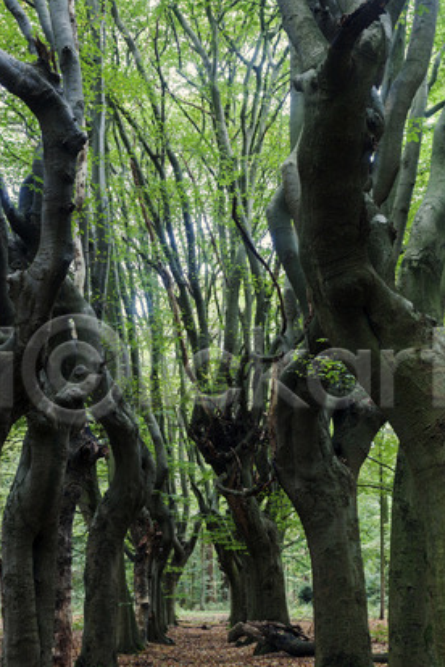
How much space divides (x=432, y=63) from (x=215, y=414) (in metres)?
6.97

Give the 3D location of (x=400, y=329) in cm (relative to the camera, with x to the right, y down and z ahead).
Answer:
(122, -3, 488)

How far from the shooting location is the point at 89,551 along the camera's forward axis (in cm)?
1283

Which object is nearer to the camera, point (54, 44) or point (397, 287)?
point (397, 287)

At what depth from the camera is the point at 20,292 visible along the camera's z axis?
6623mm

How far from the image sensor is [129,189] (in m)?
15.1

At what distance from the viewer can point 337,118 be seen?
4.18m

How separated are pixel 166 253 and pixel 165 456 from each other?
5.85 metres

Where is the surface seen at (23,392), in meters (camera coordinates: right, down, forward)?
(-1.79, 0.53, 6.39)

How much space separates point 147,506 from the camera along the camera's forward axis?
736 inches

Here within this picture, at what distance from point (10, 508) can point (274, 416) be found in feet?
11.8

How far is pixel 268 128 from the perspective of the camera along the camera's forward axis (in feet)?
48.2

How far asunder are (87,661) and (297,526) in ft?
36.3

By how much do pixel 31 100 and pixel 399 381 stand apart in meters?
3.90

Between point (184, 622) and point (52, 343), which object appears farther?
point (184, 622)

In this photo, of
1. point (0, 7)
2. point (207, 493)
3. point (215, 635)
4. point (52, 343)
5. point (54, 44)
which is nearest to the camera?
point (54, 44)

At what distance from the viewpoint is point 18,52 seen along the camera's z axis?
38.2 feet

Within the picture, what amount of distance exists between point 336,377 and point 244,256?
488cm

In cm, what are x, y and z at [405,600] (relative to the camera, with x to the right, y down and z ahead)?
(169, 246, 646)

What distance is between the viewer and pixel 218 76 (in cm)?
1441

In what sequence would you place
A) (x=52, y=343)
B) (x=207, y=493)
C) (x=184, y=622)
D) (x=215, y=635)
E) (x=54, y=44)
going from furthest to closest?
(x=184, y=622) → (x=215, y=635) → (x=207, y=493) → (x=52, y=343) → (x=54, y=44)

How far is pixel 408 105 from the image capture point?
6292 millimetres

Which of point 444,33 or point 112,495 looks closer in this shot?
point 444,33
